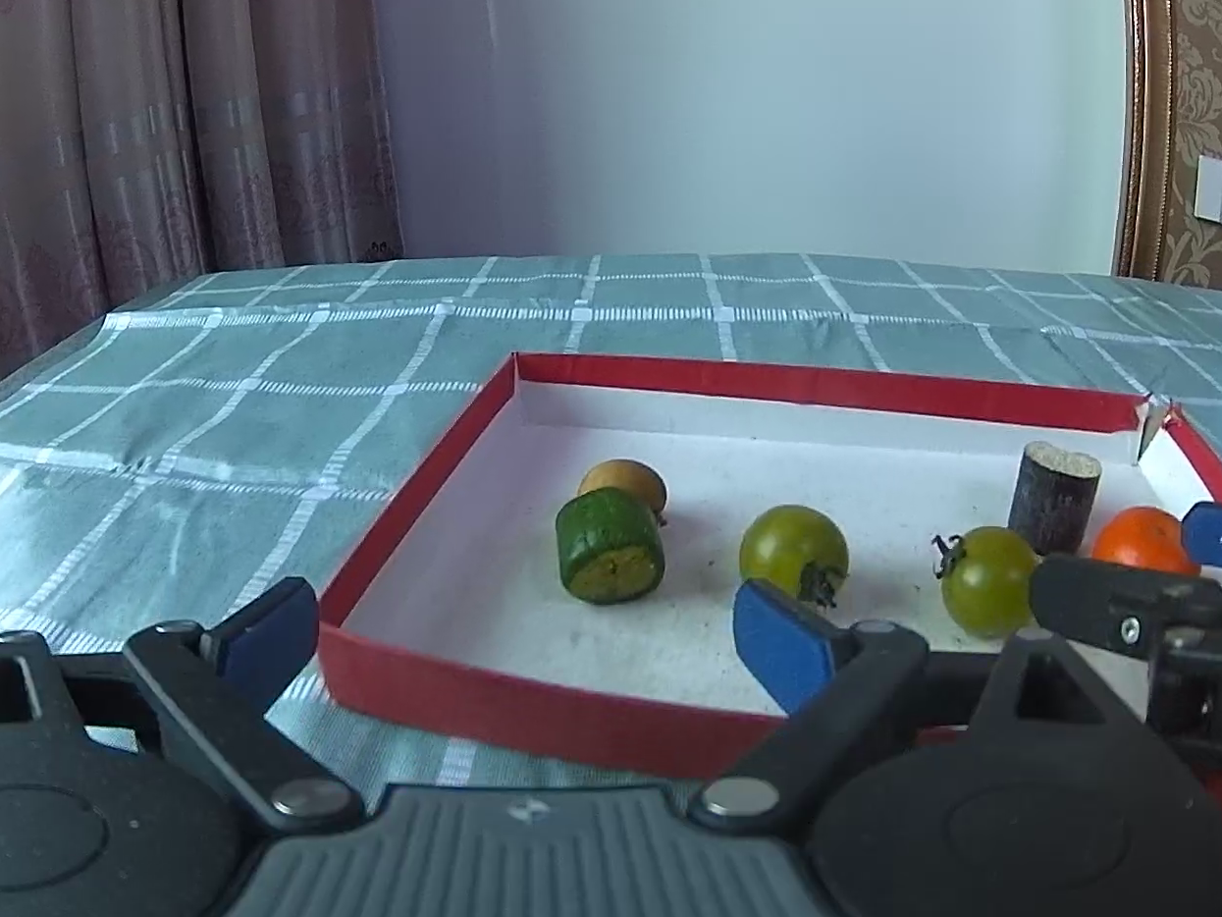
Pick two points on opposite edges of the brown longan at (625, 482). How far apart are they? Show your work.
Physical size: about 2.8 cm
Endpoints: (587, 472), (666, 493)
Size in pixels = sqrt((666 - 587)^2 + (493 - 472)^2) = 82 px
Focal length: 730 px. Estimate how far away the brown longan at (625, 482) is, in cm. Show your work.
Distance = focal length * physical size / size in pixels = 730 * 2.8 / 82 = 24.9 cm
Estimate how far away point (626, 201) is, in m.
1.16
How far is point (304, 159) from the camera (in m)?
1.13
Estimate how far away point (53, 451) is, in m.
0.35
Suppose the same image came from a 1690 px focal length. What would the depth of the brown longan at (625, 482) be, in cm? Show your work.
Distance = focal length * physical size / size in pixels = 1690 * 2.8 / 82 = 57.7 cm
